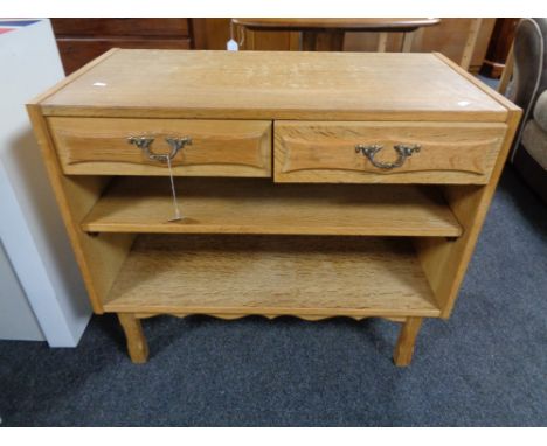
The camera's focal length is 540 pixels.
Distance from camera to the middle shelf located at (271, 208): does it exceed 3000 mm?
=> Nope.
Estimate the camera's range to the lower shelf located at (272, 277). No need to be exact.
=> 1219 mm.
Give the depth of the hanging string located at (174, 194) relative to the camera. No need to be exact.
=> 1099 mm.
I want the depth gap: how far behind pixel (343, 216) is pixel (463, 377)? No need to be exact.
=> 185 mm.
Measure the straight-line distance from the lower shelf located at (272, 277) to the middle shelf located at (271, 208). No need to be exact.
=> 187 mm.
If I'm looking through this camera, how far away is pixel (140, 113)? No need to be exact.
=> 918 mm.
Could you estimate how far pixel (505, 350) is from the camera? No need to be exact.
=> 1345 mm.
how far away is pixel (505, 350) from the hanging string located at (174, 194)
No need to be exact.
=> 892 mm.
